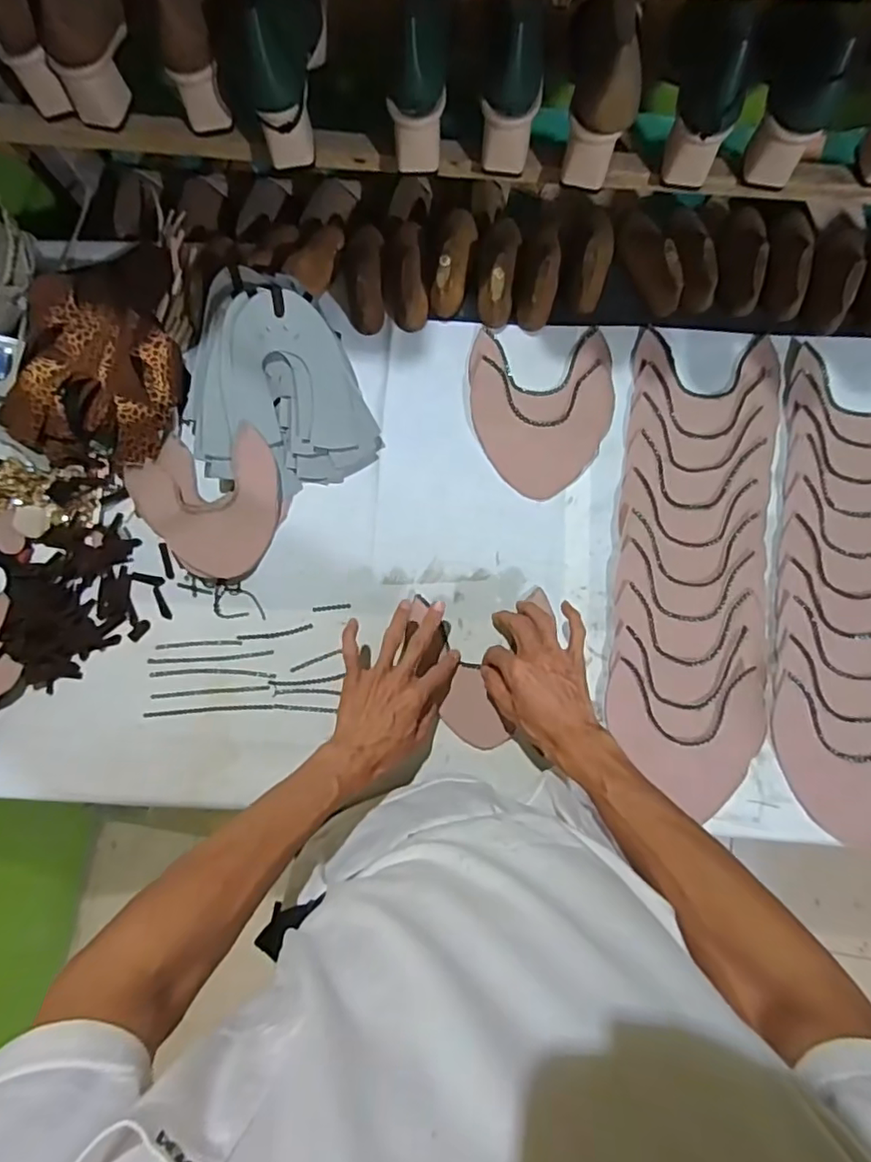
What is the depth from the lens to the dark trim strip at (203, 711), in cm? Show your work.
Edges: (143, 714), (280, 706)
True span across the view ≈ 15.4 cm
Span in the image = √((280 − 143)² + (714 − 706)²) = 137 px
Focal length ≈ 580 px
Depth = focal length × true span ÷ span in the image = 580 × 15.4 ÷ 137 = 65.2 cm
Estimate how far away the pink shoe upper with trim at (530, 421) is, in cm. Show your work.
Edges: (480, 330), (550, 498)
True span across the view ≈ 21.5 cm
Span in the image = √((550 − 480)² + (498 − 330)²) = 182 px
Depth = focal length × true span ÷ span in the image = 580 × 21.5 ÷ 182 = 68.5 cm
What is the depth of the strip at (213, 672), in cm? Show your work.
Edges: (149, 673), (275, 673)
True span across the view ≈ 14.3 cm
Span in the image = 275 − 149 = 126 px
Depth = focal length × true span ÷ span in the image = 580 × 14.3 ÷ 126 = 65.8 cm
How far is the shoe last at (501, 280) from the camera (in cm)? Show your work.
Edges: (504, 217), (488, 328)
True span across the view ≈ 13.3 cm
Span in the image = √((504 − 488)² + (328 − 217)²) = 112 px
Depth = focal length × true span ÷ span in the image = 580 × 13.3 ÷ 112 = 68.9 cm
